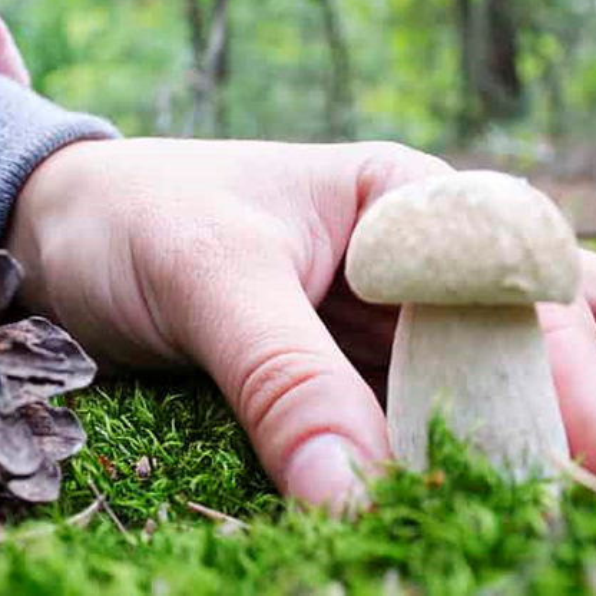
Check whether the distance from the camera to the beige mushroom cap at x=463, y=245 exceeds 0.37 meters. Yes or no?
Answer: No
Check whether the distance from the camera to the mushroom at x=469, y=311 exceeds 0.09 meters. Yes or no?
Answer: Yes
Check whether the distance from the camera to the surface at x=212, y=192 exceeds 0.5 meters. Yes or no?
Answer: No
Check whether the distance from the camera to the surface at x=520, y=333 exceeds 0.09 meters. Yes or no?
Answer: Yes
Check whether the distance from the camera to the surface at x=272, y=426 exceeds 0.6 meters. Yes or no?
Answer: No
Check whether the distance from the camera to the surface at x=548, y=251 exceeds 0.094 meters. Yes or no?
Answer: Yes
